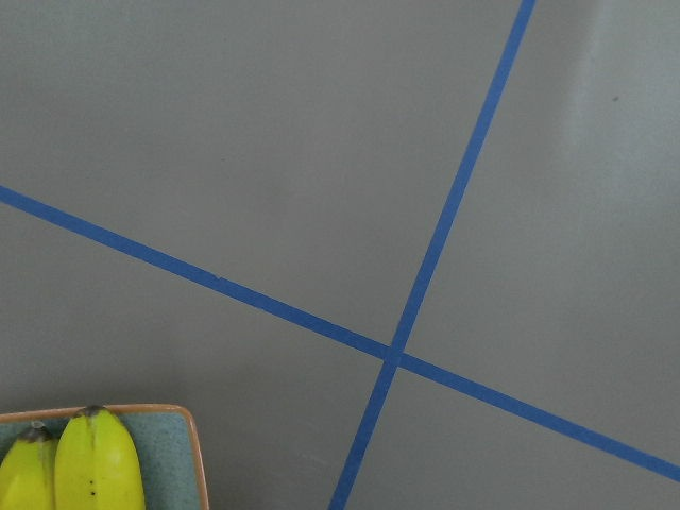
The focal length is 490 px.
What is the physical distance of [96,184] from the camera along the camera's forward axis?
1.130 ft

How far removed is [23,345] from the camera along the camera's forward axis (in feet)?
1.070

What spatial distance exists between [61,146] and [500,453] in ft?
1.229

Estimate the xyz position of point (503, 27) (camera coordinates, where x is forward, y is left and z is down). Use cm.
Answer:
(38.5, -12.8, -18.0)

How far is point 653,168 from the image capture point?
0.379 m

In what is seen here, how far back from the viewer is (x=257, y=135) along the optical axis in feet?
1.175

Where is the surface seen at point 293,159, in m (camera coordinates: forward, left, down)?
(0.358, 0.033, -0.070)

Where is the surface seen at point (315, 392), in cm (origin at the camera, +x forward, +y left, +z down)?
(33.7, 1.7, 9.3)

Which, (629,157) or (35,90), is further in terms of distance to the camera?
(629,157)

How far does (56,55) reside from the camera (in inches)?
13.97

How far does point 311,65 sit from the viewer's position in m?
0.368

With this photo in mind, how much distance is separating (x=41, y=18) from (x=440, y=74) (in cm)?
29.7

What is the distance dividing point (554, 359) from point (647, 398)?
0.244ft

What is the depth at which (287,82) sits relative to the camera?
14.38 inches

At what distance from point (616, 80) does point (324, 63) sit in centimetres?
23.0

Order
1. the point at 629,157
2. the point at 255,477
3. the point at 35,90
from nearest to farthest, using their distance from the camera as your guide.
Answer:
the point at 255,477, the point at 35,90, the point at 629,157

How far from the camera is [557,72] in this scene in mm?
383

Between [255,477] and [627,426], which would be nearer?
[255,477]

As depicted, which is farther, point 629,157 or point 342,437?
point 629,157

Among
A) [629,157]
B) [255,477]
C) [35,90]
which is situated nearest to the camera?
[255,477]

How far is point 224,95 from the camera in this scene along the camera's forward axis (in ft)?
1.182

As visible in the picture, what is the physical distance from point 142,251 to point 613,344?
1.122ft

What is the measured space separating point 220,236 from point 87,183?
100 mm
